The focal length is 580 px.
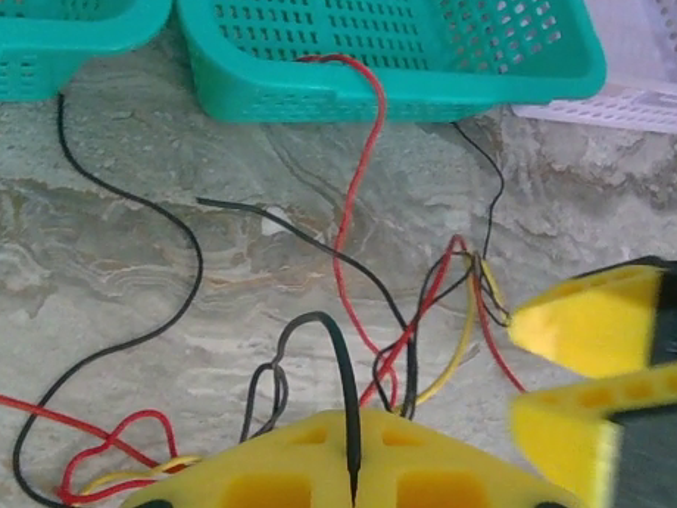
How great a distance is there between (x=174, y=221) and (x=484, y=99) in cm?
17.4

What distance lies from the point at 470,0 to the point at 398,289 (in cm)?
21.9

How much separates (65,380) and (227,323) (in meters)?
0.081

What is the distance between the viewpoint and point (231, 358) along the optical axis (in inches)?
11.91

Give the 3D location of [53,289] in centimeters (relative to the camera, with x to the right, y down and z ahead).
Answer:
(-13.5, 1.7, 27.4)

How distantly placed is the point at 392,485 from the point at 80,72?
1.008ft

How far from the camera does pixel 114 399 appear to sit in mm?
272

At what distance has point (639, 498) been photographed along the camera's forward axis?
0.155 m

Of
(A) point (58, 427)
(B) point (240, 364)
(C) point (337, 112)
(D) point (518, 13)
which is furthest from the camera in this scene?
(D) point (518, 13)

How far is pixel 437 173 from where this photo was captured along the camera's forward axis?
15.87 inches

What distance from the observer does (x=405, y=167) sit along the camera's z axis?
1.285 feet

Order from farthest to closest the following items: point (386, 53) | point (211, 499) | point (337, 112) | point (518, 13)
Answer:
point (386, 53) > point (518, 13) > point (337, 112) > point (211, 499)

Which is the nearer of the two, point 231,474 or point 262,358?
point 231,474

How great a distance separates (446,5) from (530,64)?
93 mm

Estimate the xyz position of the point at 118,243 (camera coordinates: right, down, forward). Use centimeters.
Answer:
(-11.1, -0.5, 29.3)

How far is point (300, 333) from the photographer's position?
0.323m

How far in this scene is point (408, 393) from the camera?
13.38 inches

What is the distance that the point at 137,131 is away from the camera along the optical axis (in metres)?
0.314

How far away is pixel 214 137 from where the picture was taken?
33.4 centimetres

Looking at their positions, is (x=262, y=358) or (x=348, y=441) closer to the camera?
(x=348, y=441)

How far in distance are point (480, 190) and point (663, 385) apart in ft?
0.878

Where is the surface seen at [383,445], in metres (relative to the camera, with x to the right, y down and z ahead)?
(0.006, 0.026, 0.078)

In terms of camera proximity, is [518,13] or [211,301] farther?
[518,13]
